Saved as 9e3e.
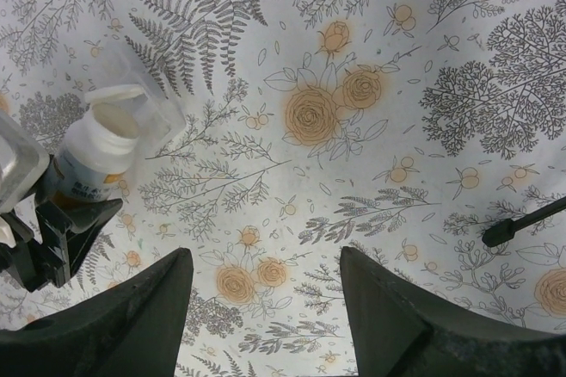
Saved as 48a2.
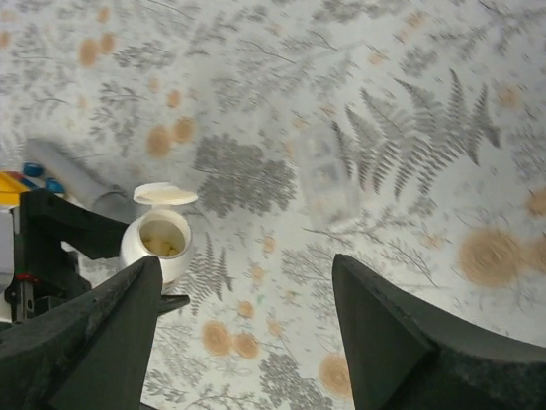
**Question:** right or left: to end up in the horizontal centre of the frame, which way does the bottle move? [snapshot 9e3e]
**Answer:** right

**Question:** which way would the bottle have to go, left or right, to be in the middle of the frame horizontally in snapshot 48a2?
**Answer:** right

